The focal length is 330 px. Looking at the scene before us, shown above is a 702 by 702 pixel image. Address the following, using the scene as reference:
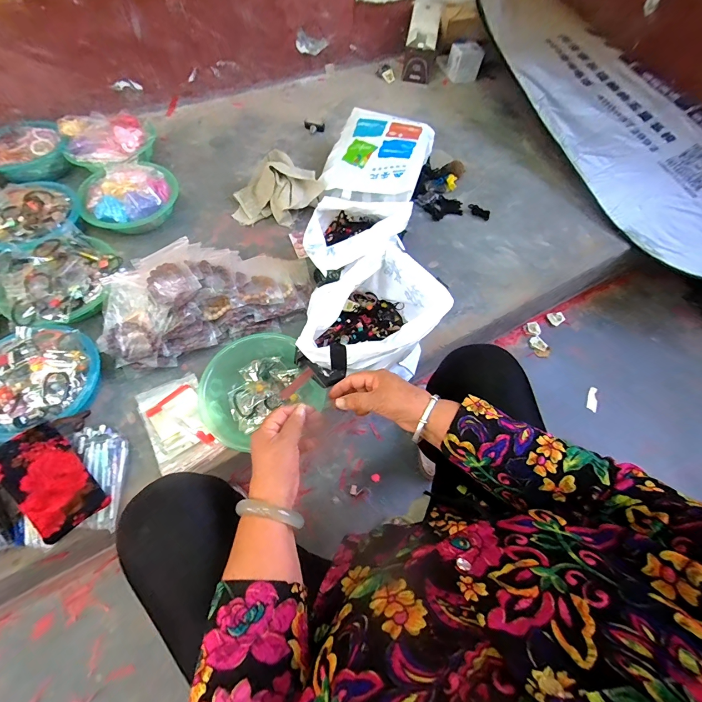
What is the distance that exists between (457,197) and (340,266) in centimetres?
49.7

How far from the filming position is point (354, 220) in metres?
0.871

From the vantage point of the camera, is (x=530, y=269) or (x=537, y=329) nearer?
(x=530, y=269)

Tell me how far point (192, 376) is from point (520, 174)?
1.175 m

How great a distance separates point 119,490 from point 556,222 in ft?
4.267

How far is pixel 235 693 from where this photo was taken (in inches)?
10.49

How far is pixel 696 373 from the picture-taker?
41.55 inches

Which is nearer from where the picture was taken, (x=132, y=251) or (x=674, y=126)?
(x=132, y=251)

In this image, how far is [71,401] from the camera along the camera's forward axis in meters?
0.628

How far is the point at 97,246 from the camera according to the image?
77.1 cm

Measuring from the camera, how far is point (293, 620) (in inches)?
12.40

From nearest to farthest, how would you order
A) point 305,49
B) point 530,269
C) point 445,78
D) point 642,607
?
point 642,607 < point 530,269 < point 305,49 < point 445,78

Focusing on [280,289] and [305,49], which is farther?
[305,49]

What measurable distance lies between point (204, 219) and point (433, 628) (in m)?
1.005

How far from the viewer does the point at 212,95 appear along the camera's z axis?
3.914 ft

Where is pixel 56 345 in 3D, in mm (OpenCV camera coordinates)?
(-574, -11, 650)

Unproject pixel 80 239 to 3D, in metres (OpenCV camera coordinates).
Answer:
(-0.617, -0.254, 0.763)

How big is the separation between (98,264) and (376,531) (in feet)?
2.633

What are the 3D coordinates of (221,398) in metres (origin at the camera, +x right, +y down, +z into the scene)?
(-0.266, 0.097, 0.686)

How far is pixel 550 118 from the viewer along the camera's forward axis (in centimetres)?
110.9

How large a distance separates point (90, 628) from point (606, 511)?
0.926 meters

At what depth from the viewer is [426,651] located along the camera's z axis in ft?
0.698

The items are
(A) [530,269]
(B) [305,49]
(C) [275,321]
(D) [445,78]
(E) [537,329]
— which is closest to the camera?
(C) [275,321]
